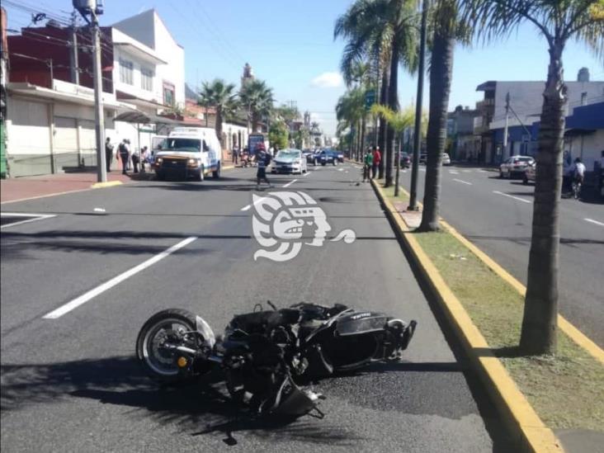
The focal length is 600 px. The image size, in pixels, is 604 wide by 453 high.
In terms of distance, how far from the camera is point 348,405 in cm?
446

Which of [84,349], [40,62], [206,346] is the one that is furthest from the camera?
[40,62]

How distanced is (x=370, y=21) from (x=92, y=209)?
53.6ft

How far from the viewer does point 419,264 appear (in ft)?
30.4

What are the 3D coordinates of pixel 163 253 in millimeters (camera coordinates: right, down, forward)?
(-2347, 462, 10203)

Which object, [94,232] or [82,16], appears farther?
[94,232]

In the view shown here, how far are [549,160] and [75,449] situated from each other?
4.11 meters

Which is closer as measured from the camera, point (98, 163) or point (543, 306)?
point (543, 306)

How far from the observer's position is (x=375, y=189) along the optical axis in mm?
26547

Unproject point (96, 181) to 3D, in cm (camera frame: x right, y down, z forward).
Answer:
(-499, -108, 1457)

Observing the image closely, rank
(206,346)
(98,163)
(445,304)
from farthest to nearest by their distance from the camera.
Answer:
(98,163), (445,304), (206,346)

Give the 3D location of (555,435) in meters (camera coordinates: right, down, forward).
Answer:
(1.58, 1.30, 3.74)

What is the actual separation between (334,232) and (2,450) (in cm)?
1098

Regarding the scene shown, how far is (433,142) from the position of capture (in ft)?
40.2

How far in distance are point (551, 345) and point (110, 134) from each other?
34.7 m

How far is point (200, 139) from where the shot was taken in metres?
30.5

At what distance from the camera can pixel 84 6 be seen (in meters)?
2.67

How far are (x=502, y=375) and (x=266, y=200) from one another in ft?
24.2

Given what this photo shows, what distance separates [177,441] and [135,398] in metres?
0.73

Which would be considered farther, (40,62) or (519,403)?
(40,62)

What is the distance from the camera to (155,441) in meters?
3.84

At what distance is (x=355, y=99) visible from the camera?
76750 mm

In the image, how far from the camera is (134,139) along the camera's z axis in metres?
41.1
